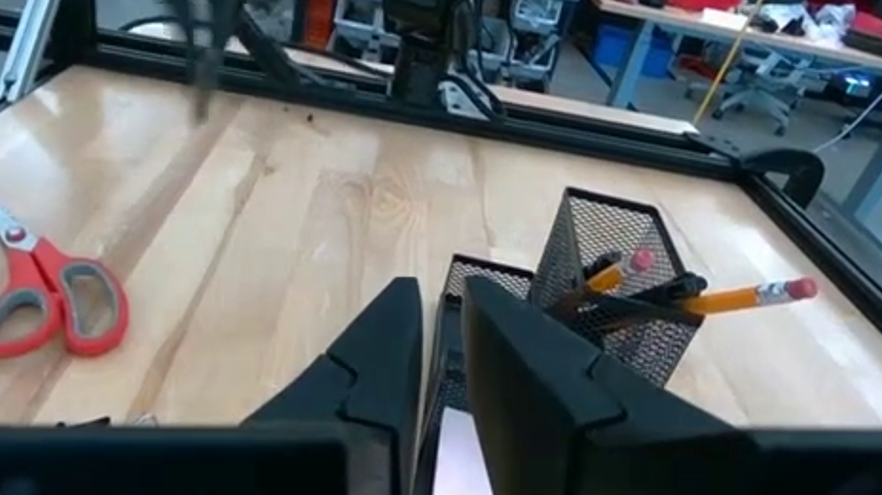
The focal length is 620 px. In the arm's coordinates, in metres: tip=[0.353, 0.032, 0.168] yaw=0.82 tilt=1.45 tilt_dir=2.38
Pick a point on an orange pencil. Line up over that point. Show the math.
Orange pencil: at (727, 302)
Going straight down, the gripper lands: below the image
Offset right in the image ≈ 0.121 m
Offset up in the image ≈ 0.086 m
Image right, in the arm's axes = (cos(yaw), sin(yaw)) = (cos(0.82), sin(0.82)) = (0.682, 0.731)
Image up, in the arm's axes = (-sin(yaw), cos(yaw)) = (-0.731, 0.682)
Move = offset right × image right + offset up × image up = 0.121 × (0.682, 0.731) + 0.086 × (-0.731, 0.682) = (0.020, 0.147) m
Target = tip + move = (0.353, 0.032) + (0.020, 0.147) = (0.373, 0.179) m
Distance to move = √(0.020² + 0.147²) = 0.148 m
Lined up before the move (within 0.02 m)? 0.148 ≥ 0.02, so no
